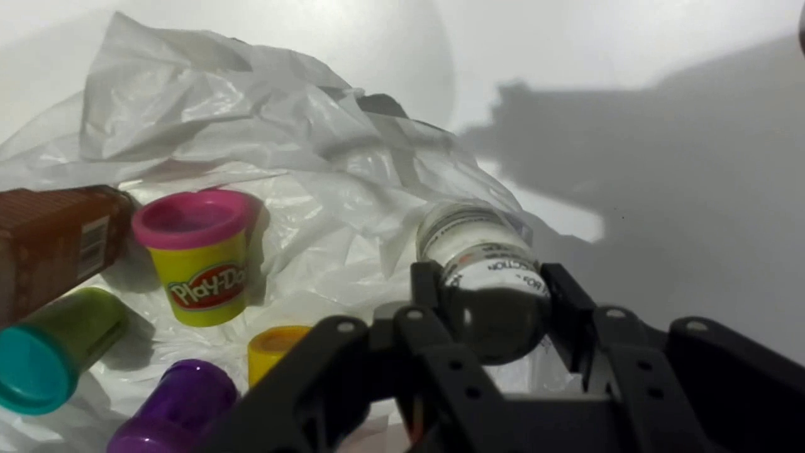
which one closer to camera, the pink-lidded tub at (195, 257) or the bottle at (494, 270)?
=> bottle
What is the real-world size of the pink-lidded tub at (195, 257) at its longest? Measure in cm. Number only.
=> 6.4
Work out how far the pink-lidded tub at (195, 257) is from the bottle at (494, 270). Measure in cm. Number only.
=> 13.4
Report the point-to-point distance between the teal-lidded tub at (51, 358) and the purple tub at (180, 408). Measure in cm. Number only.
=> 6.6
